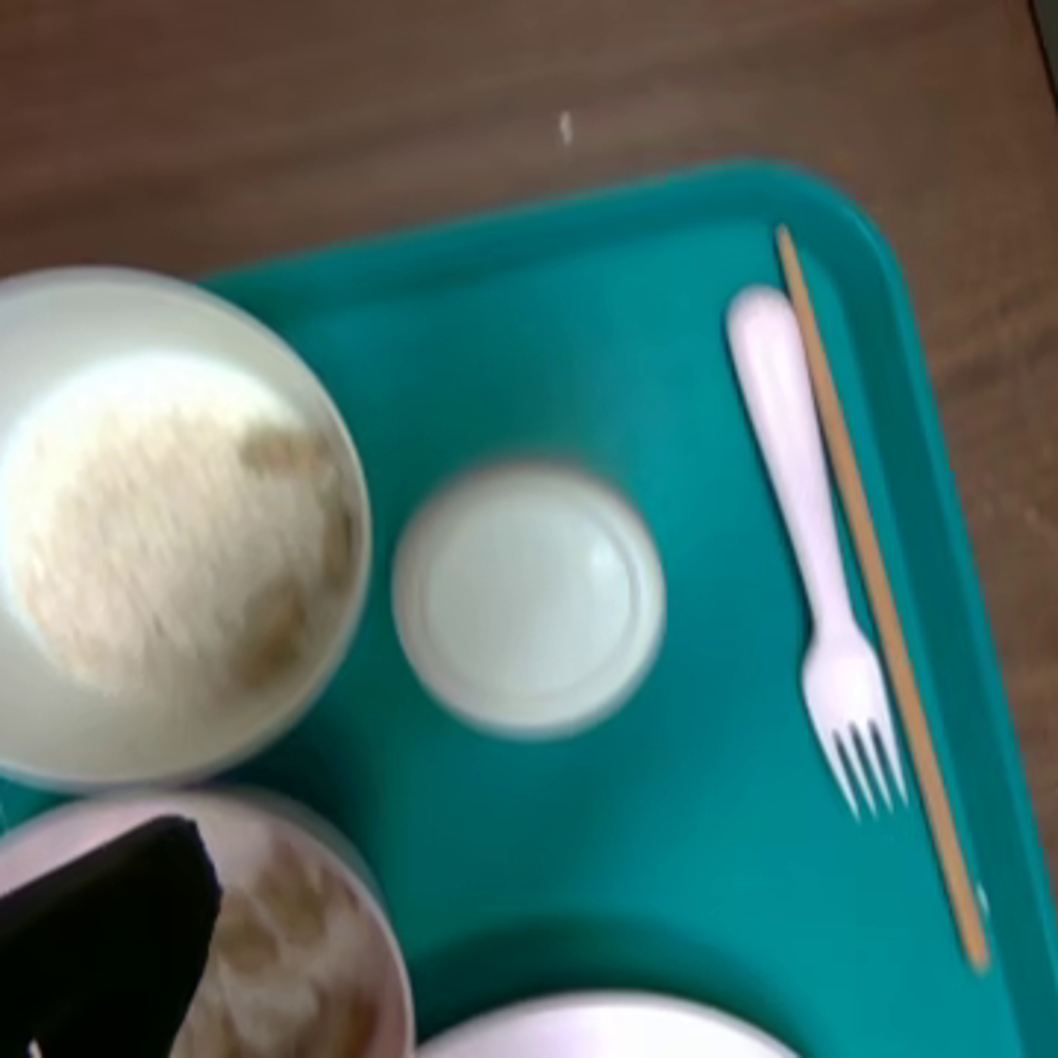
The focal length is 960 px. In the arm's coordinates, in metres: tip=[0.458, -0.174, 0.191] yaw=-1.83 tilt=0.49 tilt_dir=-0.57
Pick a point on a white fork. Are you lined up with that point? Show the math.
White fork: at (847, 695)
Going straight down, the gripper lands at: (582, 693)
Gap right in the picture ≈ 0.088 m
Gap up in the picture ≈ -0.015 m
Picture right, in the arm's axes = (cos(yaw), sin(yaw)) = (cos(-1.83), sin(-1.83)) = (-0.256, -0.967)
Picture up, in the arm's axes = (-sin(yaw), cos(yaw)) = (0.967, -0.256)
Move = gap right · picture right + gap up · picture up = 0.088 · (-0.256, -0.967) + (-0.015) · (0.967, -0.256) = (-0.037, -0.081) m
New position = tip + move = (0.458, -0.174) + (-0.037, -0.081) = (0.421, -0.255) m
Length of the move = √((-0.037)² + (-0.081)²) = 0.089 m
Lined up (within 0.02 m)? 0.089 ≥ 0.02, so no
